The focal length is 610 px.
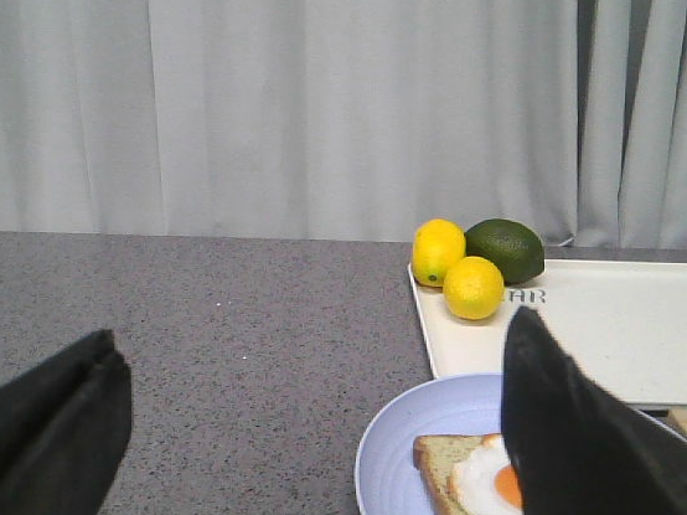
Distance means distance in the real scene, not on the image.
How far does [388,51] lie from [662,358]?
43.3cm

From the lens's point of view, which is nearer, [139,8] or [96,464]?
[96,464]

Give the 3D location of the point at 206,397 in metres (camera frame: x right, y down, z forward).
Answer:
(-0.108, 0.111, 0.483)

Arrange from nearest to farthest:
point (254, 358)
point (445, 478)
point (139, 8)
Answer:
point (445, 478) < point (254, 358) < point (139, 8)

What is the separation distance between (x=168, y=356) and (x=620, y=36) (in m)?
0.594

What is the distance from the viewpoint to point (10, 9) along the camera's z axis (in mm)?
677

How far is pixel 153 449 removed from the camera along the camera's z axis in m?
0.427

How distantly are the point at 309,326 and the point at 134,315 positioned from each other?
173 millimetres

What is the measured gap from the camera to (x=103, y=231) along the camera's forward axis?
78.5 cm

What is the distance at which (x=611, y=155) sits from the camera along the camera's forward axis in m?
0.751

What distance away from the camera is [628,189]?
2.541 feet

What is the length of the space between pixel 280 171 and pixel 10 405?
703 mm

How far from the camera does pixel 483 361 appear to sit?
538 millimetres

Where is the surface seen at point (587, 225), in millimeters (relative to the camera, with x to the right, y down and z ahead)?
(314, -42, 795)

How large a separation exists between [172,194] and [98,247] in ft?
0.366

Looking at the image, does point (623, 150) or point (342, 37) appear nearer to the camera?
point (342, 37)

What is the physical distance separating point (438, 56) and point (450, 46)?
0.017 meters

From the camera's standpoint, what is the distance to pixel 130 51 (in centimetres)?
69.3

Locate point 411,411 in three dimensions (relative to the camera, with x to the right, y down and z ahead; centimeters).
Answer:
(4.8, 10.9, 43.7)

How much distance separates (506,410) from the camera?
108mm

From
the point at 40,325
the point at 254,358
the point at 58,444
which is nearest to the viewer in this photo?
the point at 58,444

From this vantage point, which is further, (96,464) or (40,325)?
(40,325)

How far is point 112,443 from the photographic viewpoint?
9.5 cm
